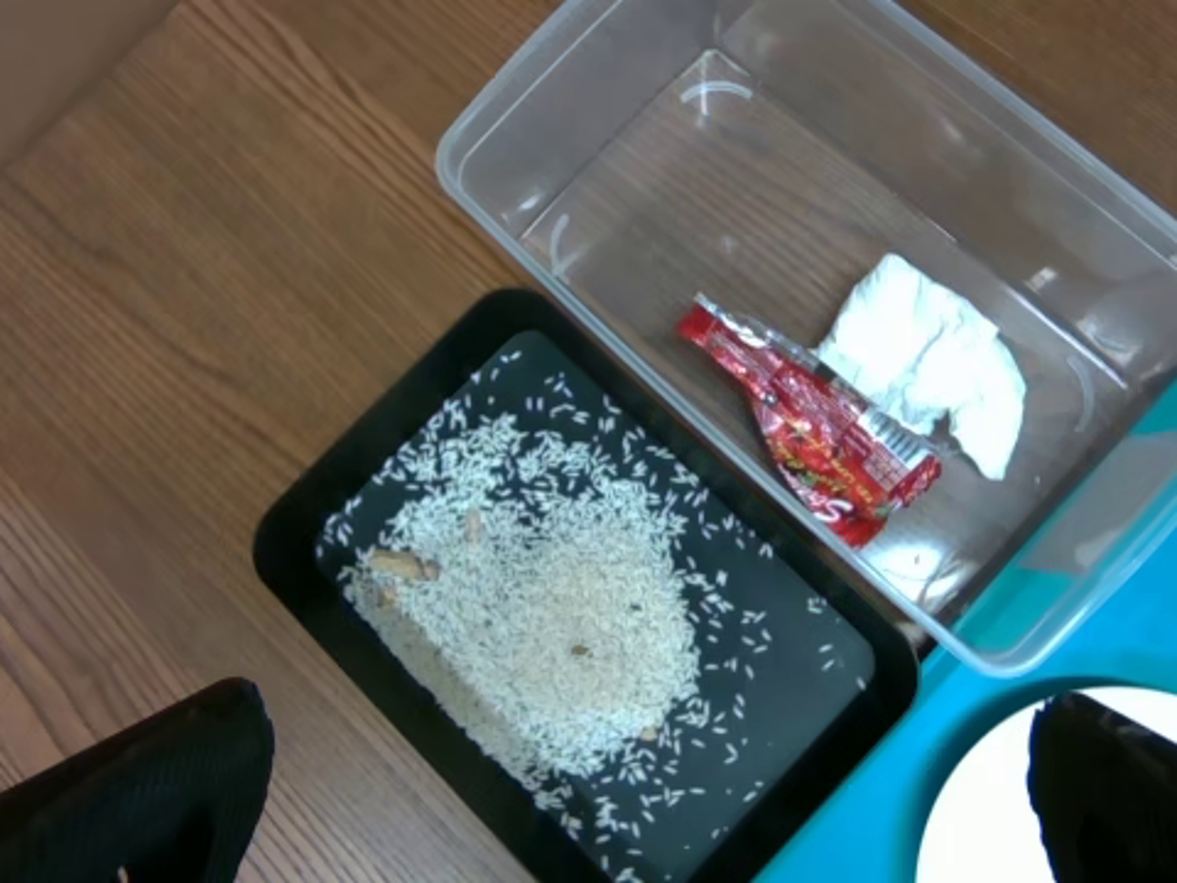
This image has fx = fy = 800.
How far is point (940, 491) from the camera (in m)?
0.395
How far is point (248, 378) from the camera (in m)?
0.430
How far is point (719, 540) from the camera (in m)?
0.398
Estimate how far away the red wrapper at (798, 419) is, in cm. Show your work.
True span ≈ 13.2 cm
Opposite edges: (682, 322), (902, 506)
Span in the image = sqrt((902 - 682)^2 + (506 - 322)^2) = 287 px
Depth = focal length * true span / span in the image = 800 * 13.2 / 287 = 36.8 cm
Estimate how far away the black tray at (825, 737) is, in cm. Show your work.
True span ≈ 28.5 cm
Opposite edges: (377, 406), (792, 830)
Span in the image = sqrt((792 - 377)^2 + (830 - 406)^2) = 593 px
Depth = focal length * true span / span in the image = 800 * 28.5 / 593 = 38.4 cm
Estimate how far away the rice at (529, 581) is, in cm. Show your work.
True span ≈ 18.9 cm
Opposite edges: (400, 452), (664, 716)
Span in the image = sqrt((664 - 400)^2 + (716 - 452)^2) = 373 px
Depth = focal length * true span / span in the image = 800 * 18.9 / 373 = 40.5 cm
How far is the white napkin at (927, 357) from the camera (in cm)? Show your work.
True span ≈ 9.8 cm
Opposite edges: (846, 304), (1021, 418)
Span in the image = sqrt((1021 - 846)^2 + (418 - 304)^2) = 209 px
Depth = focal length * true span / span in the image = 800 * 9.8 / 209 = 37.5 cm
